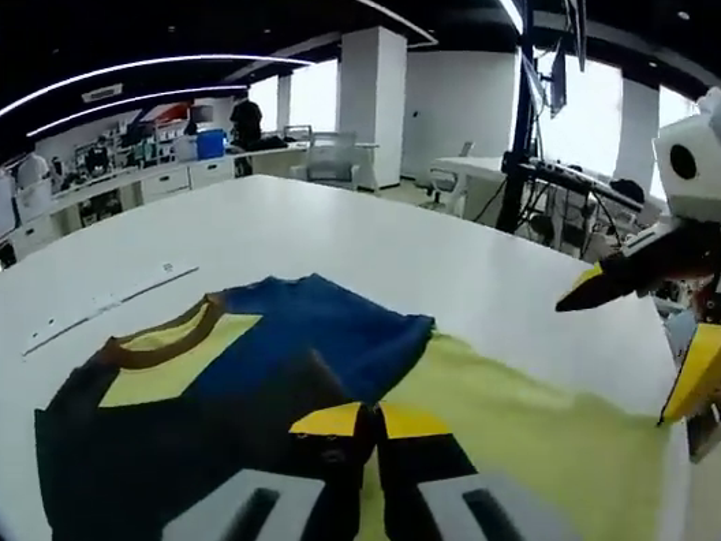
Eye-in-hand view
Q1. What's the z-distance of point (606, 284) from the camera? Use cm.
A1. 15.6 cm

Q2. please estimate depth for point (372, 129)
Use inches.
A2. 157.4 in

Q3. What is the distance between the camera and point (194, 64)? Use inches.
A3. 158.6 in

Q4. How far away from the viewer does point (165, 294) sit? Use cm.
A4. 27.5 cm

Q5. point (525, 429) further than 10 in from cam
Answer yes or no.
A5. no

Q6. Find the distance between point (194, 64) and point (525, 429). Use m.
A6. 6.806 m

